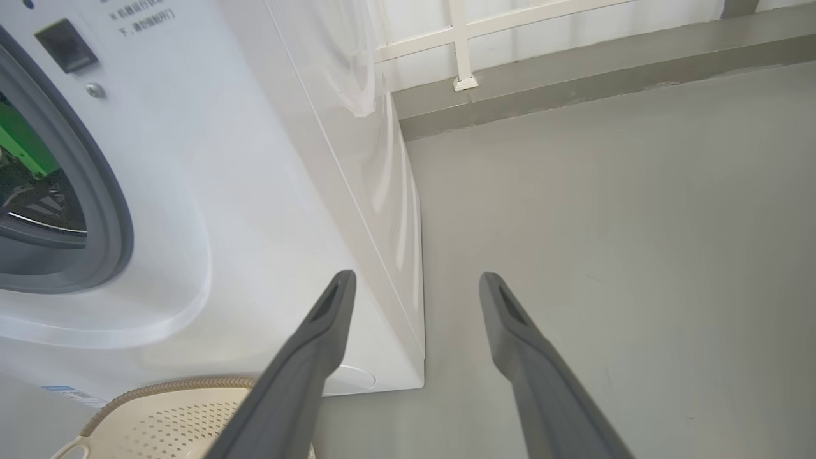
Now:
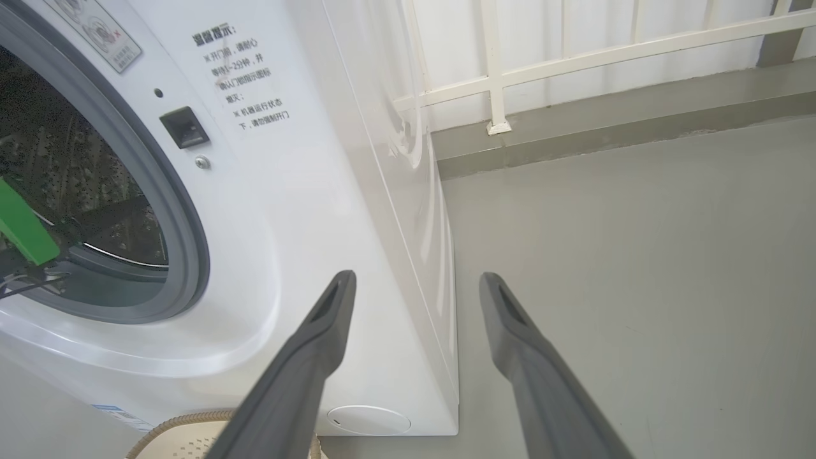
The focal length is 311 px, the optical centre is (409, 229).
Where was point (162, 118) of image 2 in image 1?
[38, 36]
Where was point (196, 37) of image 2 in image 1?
out of view
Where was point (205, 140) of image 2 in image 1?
[93, 61]
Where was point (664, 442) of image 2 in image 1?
[622, 379]
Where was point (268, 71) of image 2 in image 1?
out of view
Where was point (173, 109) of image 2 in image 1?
[48, 23]
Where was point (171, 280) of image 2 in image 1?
[91, 240]
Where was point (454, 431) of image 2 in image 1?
[420, 383]
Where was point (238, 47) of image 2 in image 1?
out of view
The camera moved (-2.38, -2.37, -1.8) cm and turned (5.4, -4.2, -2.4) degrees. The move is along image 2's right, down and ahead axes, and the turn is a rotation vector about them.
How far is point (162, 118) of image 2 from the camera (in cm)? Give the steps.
In image 1: (38, 36)
Lens distortion: too large to triangulate
Depth by eye ~ 17.6 cm
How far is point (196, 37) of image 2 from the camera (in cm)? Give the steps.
In image 1: out of view, so can't triangulate
Depth by eye ~ 13.6 cm
